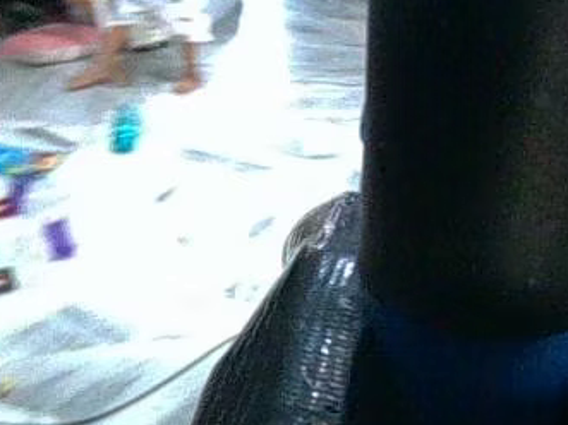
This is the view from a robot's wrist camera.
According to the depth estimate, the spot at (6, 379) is 1.228 m from the camera.
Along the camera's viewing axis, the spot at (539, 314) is 0.057 m out.
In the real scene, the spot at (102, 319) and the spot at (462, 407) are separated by 1.362 m, point to point.
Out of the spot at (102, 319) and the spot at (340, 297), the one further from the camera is the spot at (102, 319).
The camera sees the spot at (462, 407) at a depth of 0.062 m.
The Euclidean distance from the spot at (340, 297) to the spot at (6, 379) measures 1.273 m.
